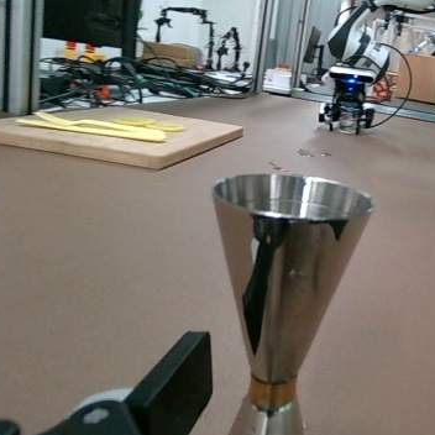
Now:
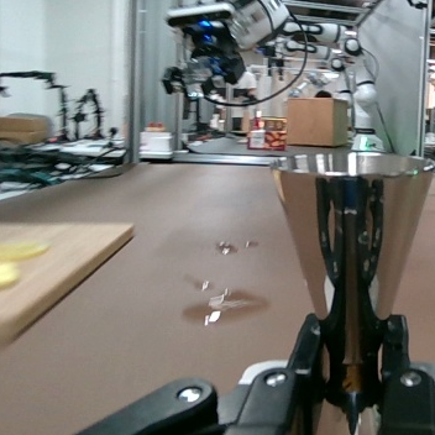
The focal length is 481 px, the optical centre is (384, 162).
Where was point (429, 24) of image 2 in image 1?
out of view
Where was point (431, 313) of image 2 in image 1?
[434, 211]
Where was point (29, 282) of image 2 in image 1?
[171, 143]
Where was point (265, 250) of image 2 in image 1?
[333, 159]
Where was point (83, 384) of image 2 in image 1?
[194, 193]
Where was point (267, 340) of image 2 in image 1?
hidden
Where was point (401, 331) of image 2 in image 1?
on the gripper
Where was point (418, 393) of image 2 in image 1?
on the gripper
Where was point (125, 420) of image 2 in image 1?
on the gripper
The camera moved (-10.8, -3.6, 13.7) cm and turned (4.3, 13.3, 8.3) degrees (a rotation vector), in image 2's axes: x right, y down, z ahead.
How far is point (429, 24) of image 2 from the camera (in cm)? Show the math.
Match in image 1: out of view, so can't triangulate
Depth by eye ≈ 242.2 cm
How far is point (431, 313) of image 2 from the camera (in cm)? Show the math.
Match in image 1: (434, 211)
Lens distortion: small
Without the rotation = (434, 211) rotated by (-4.3, -13.3, -8.3) degrees = (331, 248)
Shift in x = 331 - 431 = -100 px
Pixels from centre = 331 - 384 = -53 px
Depth = (focal length * move right - pixels from centre * move ahead) / shift = (481 * (-10.8) - (-53) * 13.7) / (-100) = (-5194.8 - (-726.1)) / (-100) = -4468.7 / (-100) = 44.7 cm
